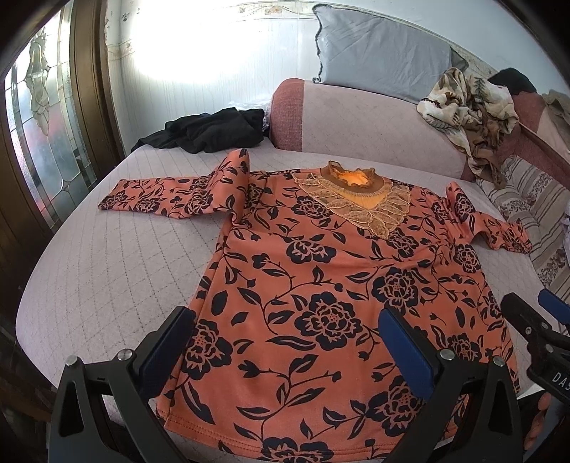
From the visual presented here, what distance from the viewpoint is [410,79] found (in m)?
0.520

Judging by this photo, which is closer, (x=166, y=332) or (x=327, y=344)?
(x=166, y=332)

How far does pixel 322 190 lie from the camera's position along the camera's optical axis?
0.423 metres

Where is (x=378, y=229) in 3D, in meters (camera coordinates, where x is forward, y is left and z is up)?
(0.347, -0.159, 0.023)

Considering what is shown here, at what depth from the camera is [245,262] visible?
0.915ft

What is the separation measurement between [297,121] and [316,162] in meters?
0.160

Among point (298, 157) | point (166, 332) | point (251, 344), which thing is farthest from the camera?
point (298, 157)

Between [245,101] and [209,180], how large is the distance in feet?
1.956

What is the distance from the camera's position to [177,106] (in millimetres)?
791

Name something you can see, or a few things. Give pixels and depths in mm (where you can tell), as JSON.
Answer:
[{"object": "black garment", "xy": [210, 132], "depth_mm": 513}, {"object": "glass door", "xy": [39, 142]}]

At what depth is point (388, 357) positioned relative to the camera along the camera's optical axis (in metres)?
0.189

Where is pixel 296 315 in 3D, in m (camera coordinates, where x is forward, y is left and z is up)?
(0.230, -0.014, -0.079)

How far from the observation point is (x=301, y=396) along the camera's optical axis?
16.6 cm

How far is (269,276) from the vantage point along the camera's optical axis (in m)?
0.266

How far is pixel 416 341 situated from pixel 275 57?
38.17 inches

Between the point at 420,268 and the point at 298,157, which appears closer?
the point at 420,268

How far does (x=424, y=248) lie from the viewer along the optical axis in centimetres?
30.1

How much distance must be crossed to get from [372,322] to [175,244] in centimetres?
29.4
